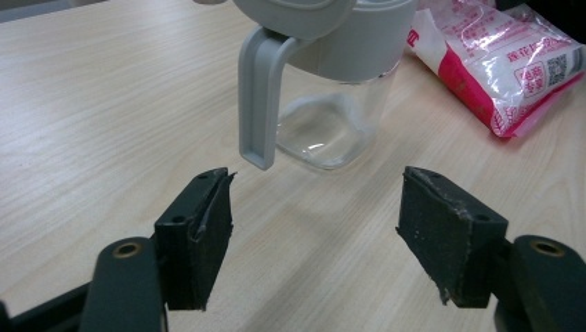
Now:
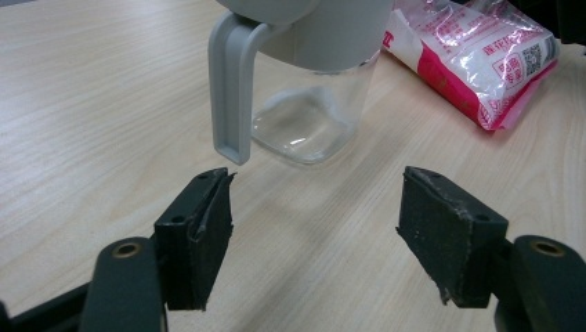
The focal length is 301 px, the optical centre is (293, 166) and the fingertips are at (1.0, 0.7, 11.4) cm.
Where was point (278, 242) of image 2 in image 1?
[300, 245]
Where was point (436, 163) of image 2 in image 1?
[453, 170]
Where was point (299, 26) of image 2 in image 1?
[324, 40]
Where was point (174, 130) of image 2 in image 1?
[199, 135]
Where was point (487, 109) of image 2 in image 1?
[501, 116]
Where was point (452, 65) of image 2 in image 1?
[473, 69]
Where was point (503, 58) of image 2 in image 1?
[526, 66]
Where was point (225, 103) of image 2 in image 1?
[253, 111]
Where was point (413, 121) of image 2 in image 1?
[431, 127]
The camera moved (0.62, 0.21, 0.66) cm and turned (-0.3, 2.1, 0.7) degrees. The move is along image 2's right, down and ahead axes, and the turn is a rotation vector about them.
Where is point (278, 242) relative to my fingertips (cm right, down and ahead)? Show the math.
In image 1: (300, 245)
Lens distortion: small
With the camera's turn undone = (300, 245) rotated by (0.3, -2.1, -0.7) degrees = (290, 243)
Shift in x = 290 - 278 = 12 px
Pixels from centre = 290 - 293 = -3 px
Depth = (focal length * move right - pixels from centre * move ahead) / shift = (301 * 0.62 - (-3) * 0.66) / 12 = (186.62 - (-1.98)) / 12 = 188.6 / 12 = 15.7 cm
Right of the camera = (x - centre x) * depth / focal length = (278 - 293) * 15.7 / 301 = -0.8 cm
Down from the camera = (y - centre y) * depth / focal length = (242 - 166) * 15.7 / 301 = 4.0 cm
Offset = (right, down, depth) - fingertips = (-0.8, 4.0, 15.7) - (1.0, 0.7, 11.4) = (-1.8, 3.3, 4.3) cm
Between the fingers? no
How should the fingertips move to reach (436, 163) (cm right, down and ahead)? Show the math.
In image 1: (453, 170)
Lens distortion: small
With the camera's turn undone = (453, 170) rotated by (0.3, -2.1, -0.7) degrees = (439, 167)
Shift in y = 167 - 163 = 4 px, too small to triangulate
Depth by eye ≈ 20.8 cm
Right of the camera = (x - centre x) * depth / focal length = (436 - 293) * 20.8 / 301 = 9.9 cm
Down from the camera = (y - centre y) * depth / focal length = (163 - 166) * 20.8 / 301 = -0.2 cm
Offset = (right, down, depth) - fingertips = (9.9, -0.2, 20.8) - (1.0, 0.7, 11.4) = (8.9, -0.9, 9.4) cm
Between the fingers? no
